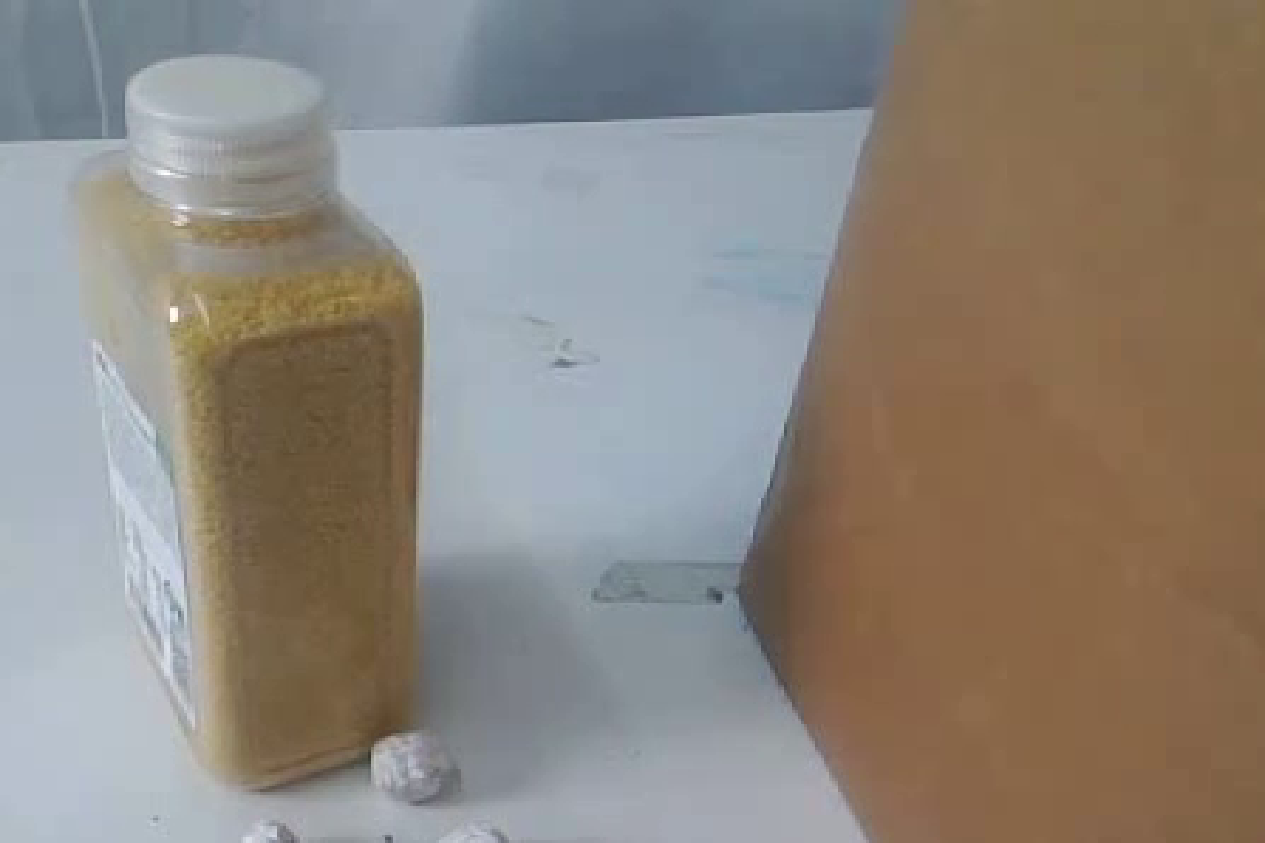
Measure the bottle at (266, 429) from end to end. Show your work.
Actual span ≈ 15.9 cm
Edges: (224, 58), (307, 777)
Apparent span = √((307 - 224)² + (777 - 58)²) = 724 px
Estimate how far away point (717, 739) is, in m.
0.362
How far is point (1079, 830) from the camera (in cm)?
25.2
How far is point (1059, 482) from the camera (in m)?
0.250
